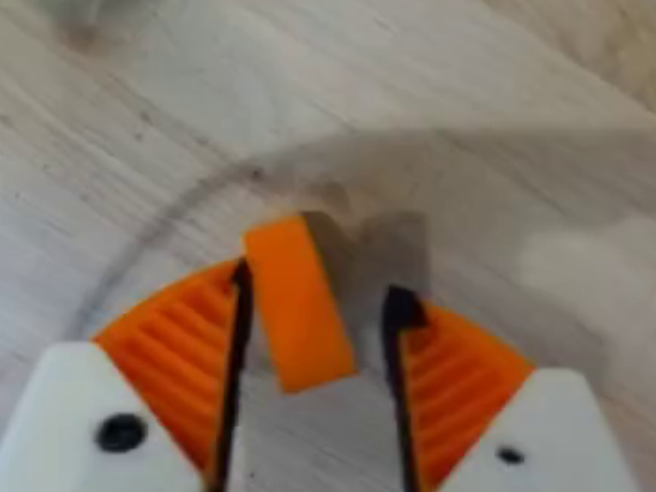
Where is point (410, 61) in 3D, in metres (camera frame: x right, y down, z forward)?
(0.029, -0.065, 0.244)

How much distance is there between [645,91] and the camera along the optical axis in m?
0.246

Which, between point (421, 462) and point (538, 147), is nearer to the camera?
point (421, 462)

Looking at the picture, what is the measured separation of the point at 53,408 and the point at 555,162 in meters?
0.185

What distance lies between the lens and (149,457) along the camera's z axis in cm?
13.5

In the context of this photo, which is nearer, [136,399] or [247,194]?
[136,399]

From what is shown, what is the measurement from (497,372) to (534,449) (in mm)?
27

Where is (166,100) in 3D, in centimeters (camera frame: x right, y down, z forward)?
(-5.8, -5.2, 24.6)

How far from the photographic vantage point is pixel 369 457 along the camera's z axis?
25.8 cm

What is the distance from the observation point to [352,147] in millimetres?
247

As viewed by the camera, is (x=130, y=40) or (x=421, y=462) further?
(x=130, y=40)

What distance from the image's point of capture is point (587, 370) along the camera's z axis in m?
0.255

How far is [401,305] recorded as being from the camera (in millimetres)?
188

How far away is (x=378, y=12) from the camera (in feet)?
0.797

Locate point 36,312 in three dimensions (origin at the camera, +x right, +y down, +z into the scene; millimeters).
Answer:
(-109, 25, 253)

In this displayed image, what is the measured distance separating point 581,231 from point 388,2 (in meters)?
0.107

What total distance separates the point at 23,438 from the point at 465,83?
18.2cm

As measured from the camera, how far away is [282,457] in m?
0.258

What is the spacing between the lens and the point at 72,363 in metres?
0.160
